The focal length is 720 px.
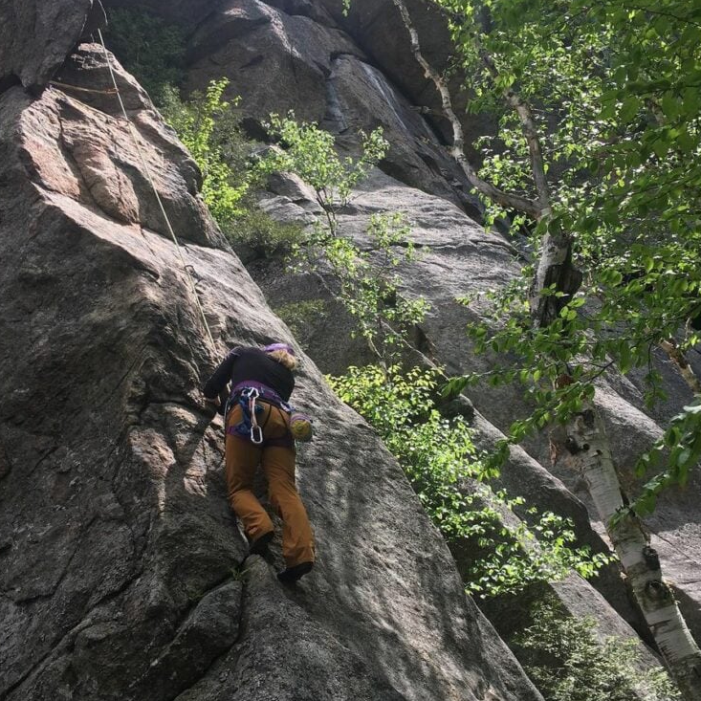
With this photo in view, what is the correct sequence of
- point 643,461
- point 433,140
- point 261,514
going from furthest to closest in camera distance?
point 433,140, point 261,514, point 643,461

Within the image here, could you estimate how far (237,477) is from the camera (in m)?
5.61

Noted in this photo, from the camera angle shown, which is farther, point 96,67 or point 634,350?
point 96,67

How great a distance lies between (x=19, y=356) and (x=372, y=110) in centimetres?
2454

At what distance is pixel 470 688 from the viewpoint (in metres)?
5.94

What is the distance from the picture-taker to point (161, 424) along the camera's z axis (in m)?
5.93

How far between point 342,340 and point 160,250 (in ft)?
24.6

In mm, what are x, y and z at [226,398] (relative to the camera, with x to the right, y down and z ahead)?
(-1148, 440, 6639)

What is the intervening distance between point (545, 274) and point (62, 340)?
5591mm

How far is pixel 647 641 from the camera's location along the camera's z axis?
13.4 meters

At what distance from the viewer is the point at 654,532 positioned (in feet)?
50.5

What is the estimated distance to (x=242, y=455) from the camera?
5676 millimetres

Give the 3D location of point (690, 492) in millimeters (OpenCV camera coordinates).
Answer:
(7337, 3060, 16021)

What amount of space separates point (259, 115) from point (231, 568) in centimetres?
2294

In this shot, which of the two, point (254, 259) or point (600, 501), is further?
point (254, 259)

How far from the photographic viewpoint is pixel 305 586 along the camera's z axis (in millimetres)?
5323

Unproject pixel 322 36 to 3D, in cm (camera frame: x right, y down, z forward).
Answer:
(-120, -1353, 3101)

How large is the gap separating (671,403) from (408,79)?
21352 mm

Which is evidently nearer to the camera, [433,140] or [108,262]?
[108,262]

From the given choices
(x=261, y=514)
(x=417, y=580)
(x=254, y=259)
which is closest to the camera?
(x=261, y=514)

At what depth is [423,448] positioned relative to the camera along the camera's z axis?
1120 cm

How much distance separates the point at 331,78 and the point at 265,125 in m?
9.38

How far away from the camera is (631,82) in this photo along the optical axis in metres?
4.89
